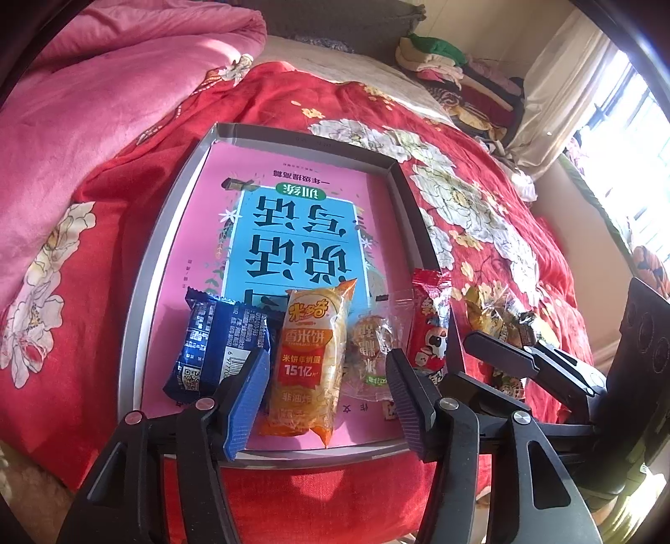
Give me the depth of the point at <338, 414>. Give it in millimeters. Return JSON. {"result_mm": 158}
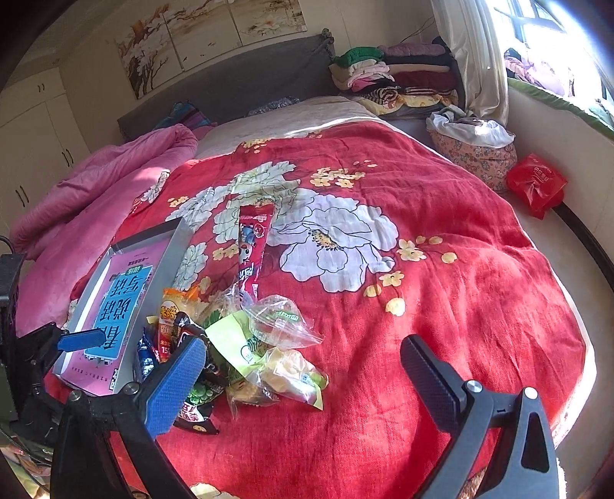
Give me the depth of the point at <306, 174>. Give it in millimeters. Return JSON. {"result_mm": 398}
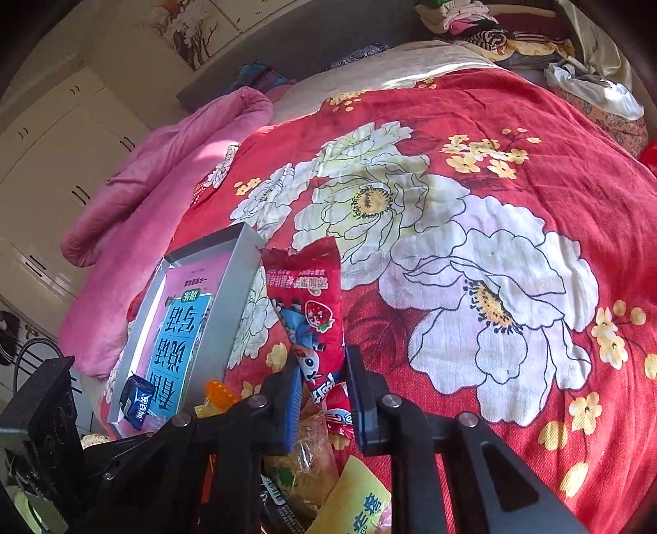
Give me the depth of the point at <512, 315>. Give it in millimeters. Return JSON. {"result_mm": 110}
